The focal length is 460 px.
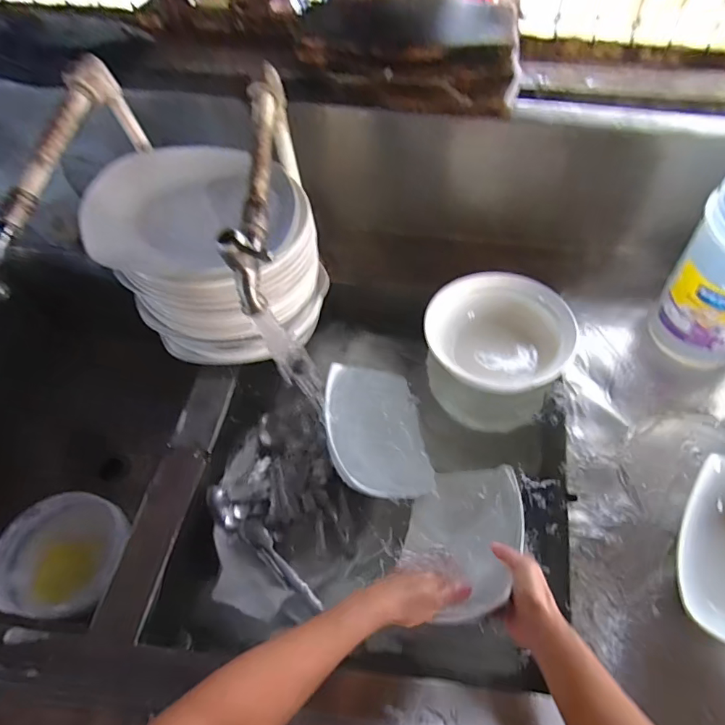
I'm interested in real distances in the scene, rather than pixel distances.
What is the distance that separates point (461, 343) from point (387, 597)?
16.77 inches

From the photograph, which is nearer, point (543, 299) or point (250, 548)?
point (250, 548)

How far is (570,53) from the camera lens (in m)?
0.749

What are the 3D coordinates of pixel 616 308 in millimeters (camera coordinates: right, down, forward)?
(423, -84, 750)

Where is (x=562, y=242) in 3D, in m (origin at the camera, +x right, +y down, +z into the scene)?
(0.363, -0.205, 0.840)

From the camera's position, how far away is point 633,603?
48.8 centimetres

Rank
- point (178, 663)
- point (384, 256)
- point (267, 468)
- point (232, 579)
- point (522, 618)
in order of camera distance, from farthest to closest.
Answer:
point (384, 256) → point (267, 468) → point (232, 579) → point (178, 663) → point (522, 618)

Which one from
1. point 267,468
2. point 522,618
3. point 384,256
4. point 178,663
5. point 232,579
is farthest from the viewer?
point 384,256

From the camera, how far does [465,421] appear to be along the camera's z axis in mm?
705

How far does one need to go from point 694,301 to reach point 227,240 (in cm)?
60.1

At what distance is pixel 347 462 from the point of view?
2.113ft

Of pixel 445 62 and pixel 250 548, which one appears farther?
pixel 445 62

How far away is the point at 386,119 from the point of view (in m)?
0.932

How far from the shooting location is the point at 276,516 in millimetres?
626

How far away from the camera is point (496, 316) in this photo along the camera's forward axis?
0.741 metres

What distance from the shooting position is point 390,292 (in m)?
0.932

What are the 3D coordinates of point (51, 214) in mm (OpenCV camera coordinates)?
(-542, -246, 929)

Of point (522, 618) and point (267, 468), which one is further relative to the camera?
point (267, 468)

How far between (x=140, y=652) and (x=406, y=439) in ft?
1.345

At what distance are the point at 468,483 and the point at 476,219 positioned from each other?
0.487 m

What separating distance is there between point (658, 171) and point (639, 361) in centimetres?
30.8

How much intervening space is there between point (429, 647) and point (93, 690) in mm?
383

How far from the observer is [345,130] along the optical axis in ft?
3.199
